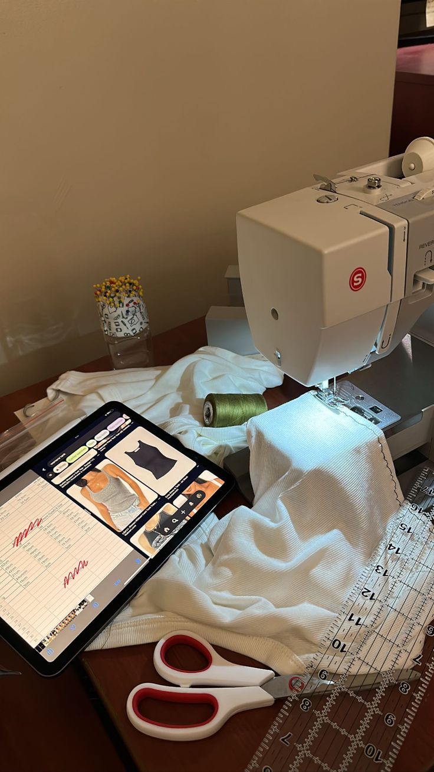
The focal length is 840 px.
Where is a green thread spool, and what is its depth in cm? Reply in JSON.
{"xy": [232, 408], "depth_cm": 78.2}
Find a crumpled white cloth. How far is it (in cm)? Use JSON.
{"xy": [177, 395], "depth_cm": 83.9}
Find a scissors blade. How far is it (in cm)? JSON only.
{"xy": [329, 684], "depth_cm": 59.5}
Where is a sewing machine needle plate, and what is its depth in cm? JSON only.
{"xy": [359, 404], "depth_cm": 74.6}
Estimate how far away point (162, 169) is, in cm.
96.3
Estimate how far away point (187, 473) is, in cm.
72.9
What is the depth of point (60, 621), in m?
0.64
